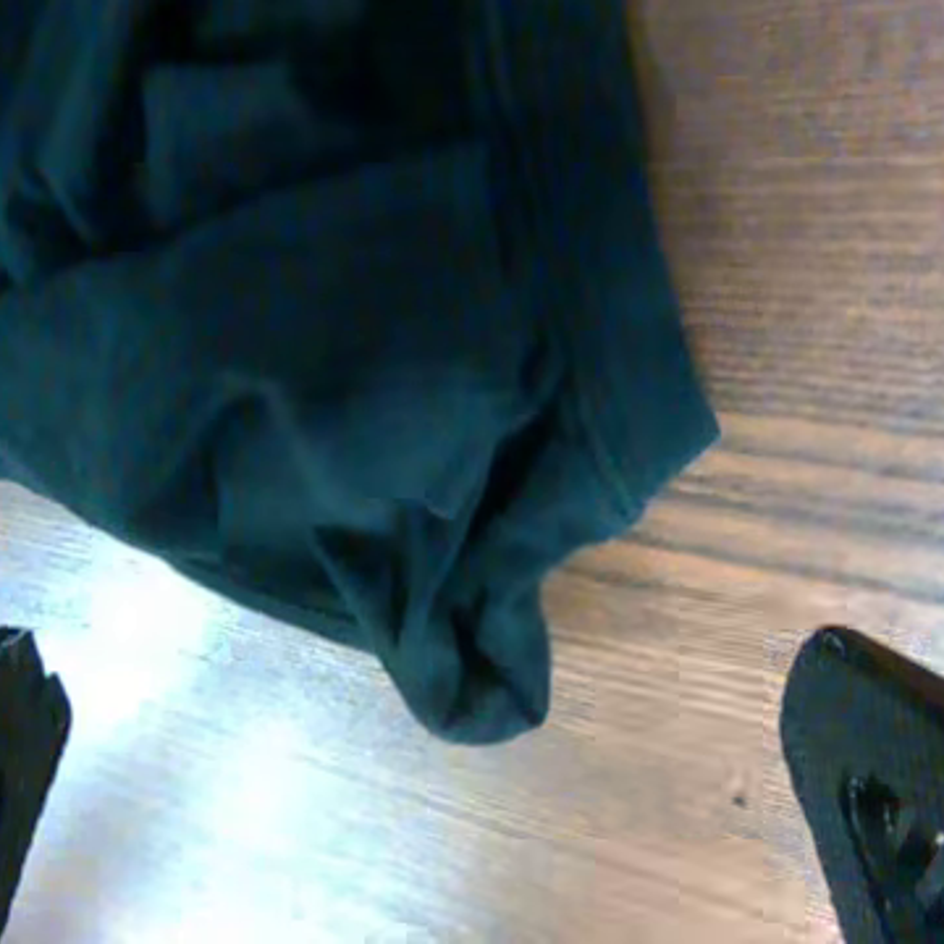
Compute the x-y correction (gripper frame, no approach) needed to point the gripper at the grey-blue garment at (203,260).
left: 1.5 inches and up: 1.7 inches
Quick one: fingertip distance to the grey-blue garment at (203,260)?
3.7 inches
